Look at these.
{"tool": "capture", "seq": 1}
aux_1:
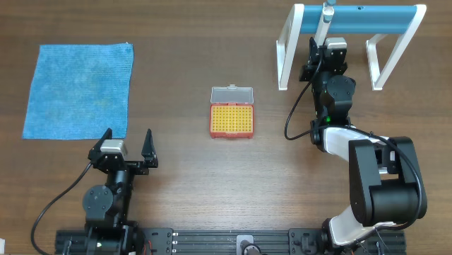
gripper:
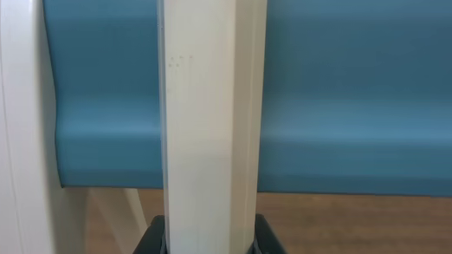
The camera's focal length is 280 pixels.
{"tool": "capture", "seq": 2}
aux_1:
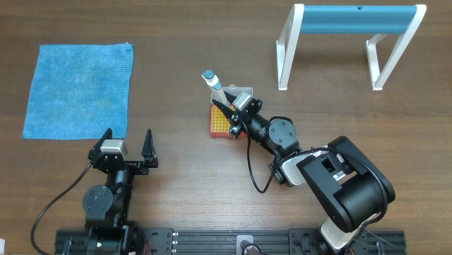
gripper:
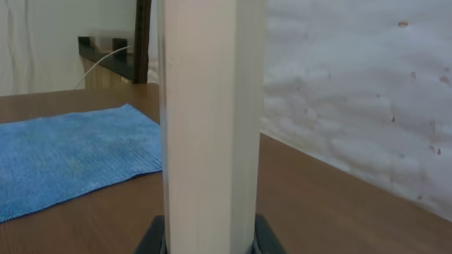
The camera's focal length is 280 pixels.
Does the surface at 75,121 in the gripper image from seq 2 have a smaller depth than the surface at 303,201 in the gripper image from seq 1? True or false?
false
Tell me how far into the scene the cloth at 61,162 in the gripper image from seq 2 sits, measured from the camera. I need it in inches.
16.6
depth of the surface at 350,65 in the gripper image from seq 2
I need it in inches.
19.4
